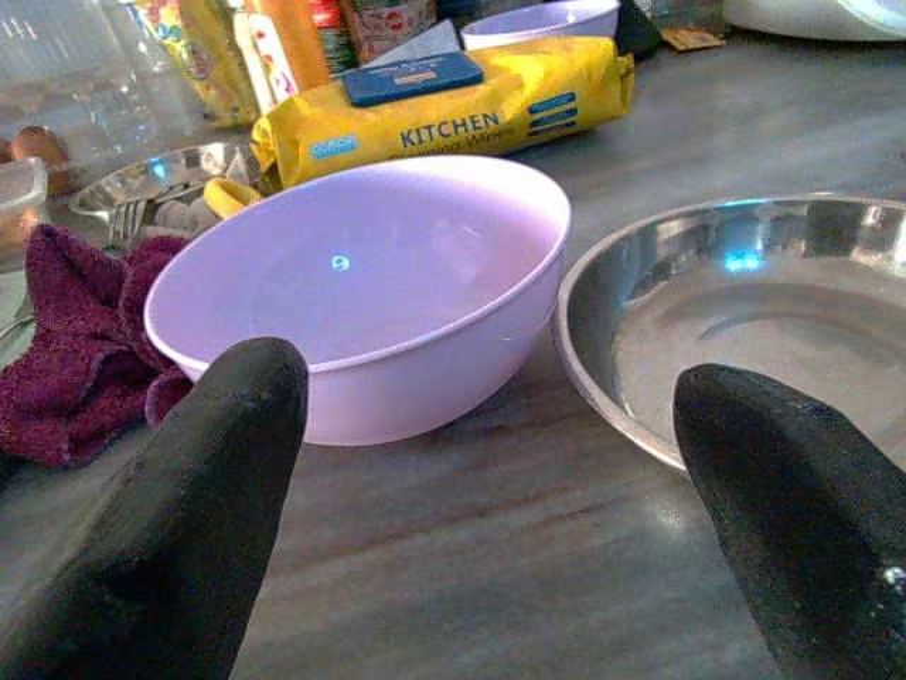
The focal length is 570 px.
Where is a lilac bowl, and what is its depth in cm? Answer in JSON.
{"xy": [411, 272], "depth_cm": 24.7}
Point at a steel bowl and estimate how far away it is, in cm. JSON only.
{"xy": [784, 289], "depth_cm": 21.3}
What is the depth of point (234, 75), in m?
0.572
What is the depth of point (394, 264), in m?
0.249
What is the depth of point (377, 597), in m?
0.157
